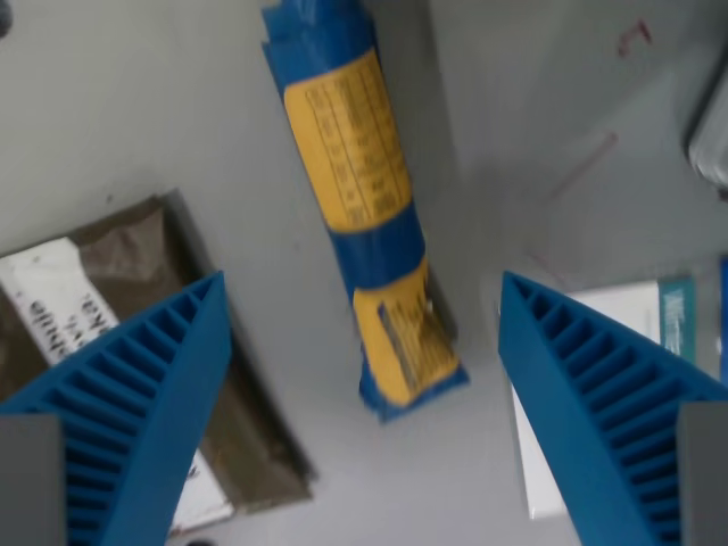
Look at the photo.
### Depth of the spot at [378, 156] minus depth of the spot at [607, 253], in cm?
-4.4

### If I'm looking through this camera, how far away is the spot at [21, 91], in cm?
24.2

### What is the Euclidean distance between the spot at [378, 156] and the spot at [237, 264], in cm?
8.0

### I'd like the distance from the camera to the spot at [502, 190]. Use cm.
25.2

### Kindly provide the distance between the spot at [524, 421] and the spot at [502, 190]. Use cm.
10.1

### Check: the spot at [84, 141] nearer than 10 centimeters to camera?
no

